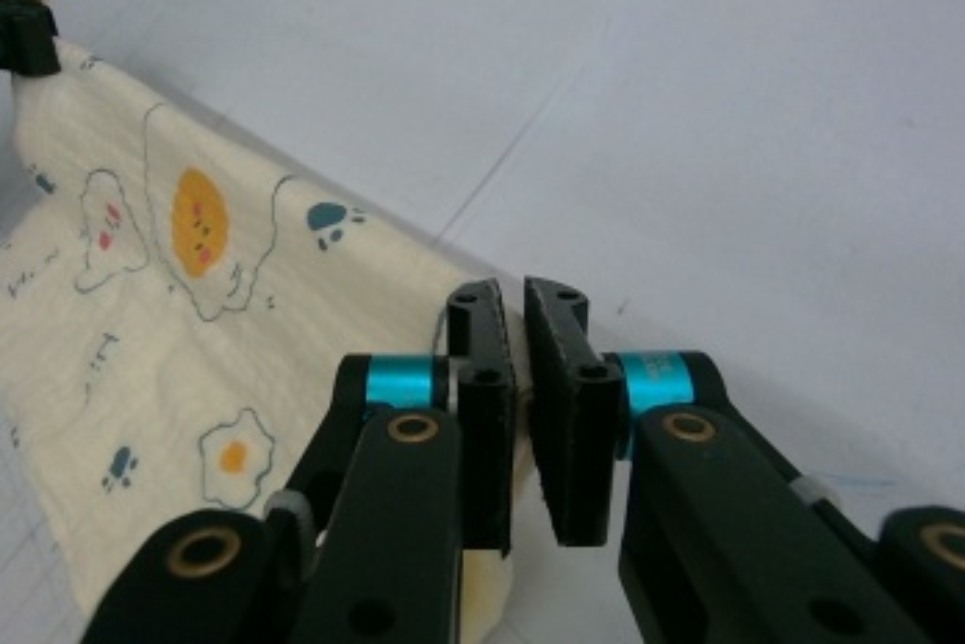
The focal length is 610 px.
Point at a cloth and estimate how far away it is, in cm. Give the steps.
Location: (173, 301)
Endpoints: (51, 525), (259, 154)
Span in pixels = sqrt((259 - 51)^2 + (525 - 154)^2) = 425 px
Actual span: about 13.9 cm
Depth = focal length * actual span / span in pixels = 610 * 13.9 / 425 = 20.0 cm
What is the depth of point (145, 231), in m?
0.233
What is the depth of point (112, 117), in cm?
23.4
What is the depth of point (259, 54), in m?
0.274
